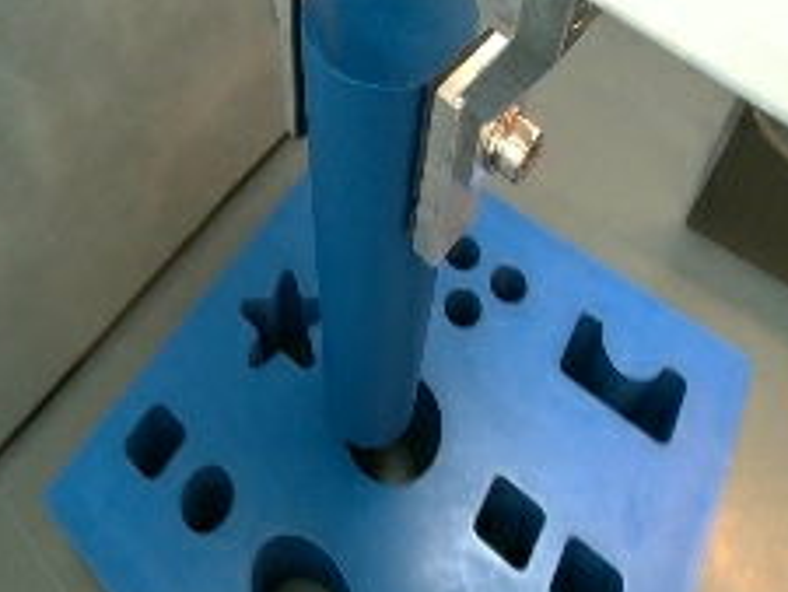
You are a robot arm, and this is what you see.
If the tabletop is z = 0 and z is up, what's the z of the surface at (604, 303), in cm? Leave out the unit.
5.0
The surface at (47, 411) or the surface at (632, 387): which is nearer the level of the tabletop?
surface at (47, 411)
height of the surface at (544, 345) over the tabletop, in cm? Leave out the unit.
5.0
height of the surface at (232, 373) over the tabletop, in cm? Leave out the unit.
4.9
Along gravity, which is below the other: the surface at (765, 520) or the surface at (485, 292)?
surface at (765, 520)
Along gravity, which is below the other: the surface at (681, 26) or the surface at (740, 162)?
surface at (740, 162)
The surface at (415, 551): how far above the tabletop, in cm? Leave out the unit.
4.9
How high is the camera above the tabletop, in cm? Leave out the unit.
27.2
